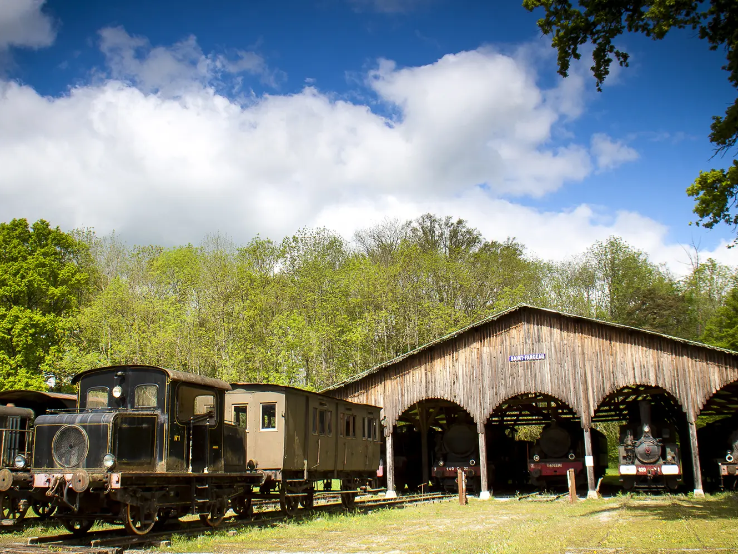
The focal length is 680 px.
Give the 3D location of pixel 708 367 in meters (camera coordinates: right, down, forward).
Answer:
(11.73, 3.11, 23.99)

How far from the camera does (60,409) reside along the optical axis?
1421 cm

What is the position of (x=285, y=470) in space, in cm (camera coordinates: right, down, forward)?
(-193, 449, 1580)

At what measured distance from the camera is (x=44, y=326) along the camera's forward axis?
1415 inches

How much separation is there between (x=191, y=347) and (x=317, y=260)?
1175 cm

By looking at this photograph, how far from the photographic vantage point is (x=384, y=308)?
135 feet

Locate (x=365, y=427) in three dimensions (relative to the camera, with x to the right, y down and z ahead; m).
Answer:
(-0.13, 4.72, 21.50)

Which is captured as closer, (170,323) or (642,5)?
(642,5)

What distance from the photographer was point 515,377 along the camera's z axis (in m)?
25.9

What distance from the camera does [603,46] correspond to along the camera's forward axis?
43.7 ft

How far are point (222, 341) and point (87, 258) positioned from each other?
13069mm

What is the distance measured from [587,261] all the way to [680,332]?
342 inches

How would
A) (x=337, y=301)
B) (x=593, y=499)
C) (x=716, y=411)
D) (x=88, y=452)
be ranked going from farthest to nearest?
(x=337, y=301)
(x=716, y=411)
(x=593, y=499)
(x=88, y=452)

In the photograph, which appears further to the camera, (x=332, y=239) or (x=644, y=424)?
(x=332, y=239)

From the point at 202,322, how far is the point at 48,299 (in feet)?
29.5

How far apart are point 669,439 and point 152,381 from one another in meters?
20.5

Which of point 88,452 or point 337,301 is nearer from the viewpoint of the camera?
point 88,452

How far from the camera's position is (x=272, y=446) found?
15.8 meters

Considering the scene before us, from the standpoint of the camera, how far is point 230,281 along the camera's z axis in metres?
38.0

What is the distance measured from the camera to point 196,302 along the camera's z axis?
3874 centimetres

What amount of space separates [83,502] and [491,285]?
35.1m

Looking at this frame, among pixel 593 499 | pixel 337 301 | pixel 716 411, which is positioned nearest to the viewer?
pixel 593 499

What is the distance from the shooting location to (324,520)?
52.2 ft
